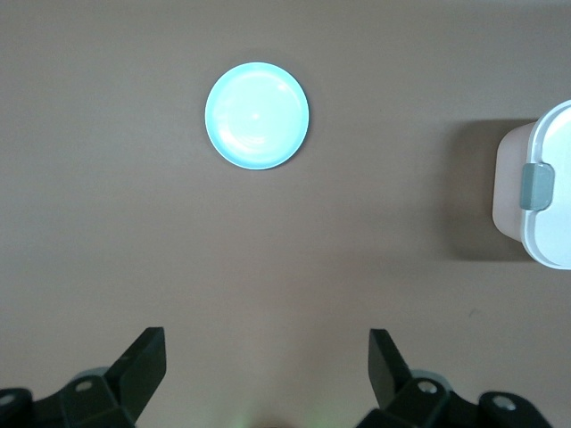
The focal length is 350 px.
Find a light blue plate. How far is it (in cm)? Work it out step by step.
Pixel: (256, 116)
Edges: (256, 62), (256, 168)
Span in pixels = 168 − 62 = 106 px
Actual span ≈ 18.5 cm
Distance = focal length × actual span / span in pixels = 350 × 18.5 / 106 = 61.1 cm
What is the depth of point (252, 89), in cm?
61.5
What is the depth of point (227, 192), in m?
0.652
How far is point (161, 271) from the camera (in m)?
0.680
